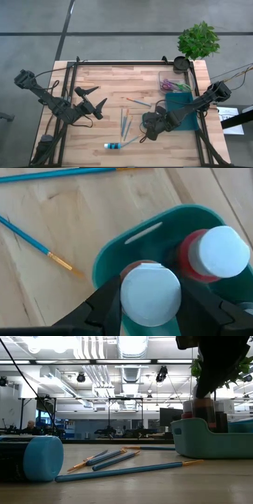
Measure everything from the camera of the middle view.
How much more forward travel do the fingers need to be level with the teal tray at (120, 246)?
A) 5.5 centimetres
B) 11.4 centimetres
A

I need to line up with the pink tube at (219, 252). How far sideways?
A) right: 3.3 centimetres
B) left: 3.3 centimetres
A

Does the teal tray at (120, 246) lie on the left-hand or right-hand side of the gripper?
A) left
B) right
A

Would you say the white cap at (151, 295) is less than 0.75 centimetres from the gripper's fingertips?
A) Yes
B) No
B

